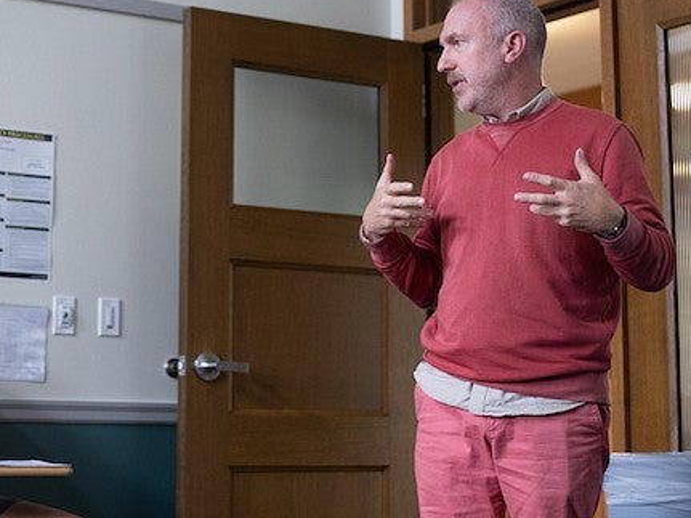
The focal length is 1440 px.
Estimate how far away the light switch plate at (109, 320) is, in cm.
416.8
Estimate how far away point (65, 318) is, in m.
4.090
